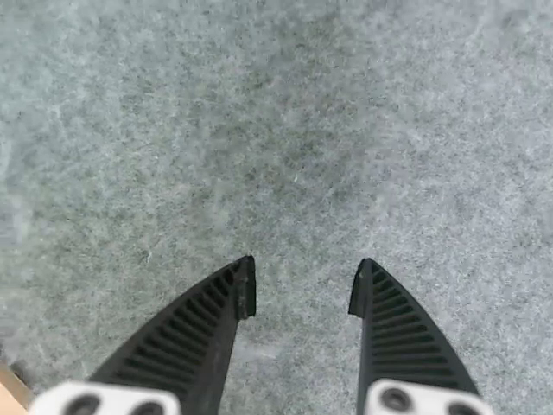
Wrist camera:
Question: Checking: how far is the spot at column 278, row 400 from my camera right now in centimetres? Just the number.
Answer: 18.6

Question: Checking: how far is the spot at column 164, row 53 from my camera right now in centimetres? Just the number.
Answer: 17.9

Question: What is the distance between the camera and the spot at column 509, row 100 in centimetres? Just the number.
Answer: 18.5

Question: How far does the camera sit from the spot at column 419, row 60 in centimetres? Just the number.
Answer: 18.3

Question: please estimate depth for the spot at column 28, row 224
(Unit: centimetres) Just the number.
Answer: 17.9

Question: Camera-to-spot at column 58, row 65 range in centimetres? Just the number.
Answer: 17.7

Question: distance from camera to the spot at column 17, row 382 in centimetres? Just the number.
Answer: 17.7

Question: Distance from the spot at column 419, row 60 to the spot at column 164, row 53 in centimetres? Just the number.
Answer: 11.7

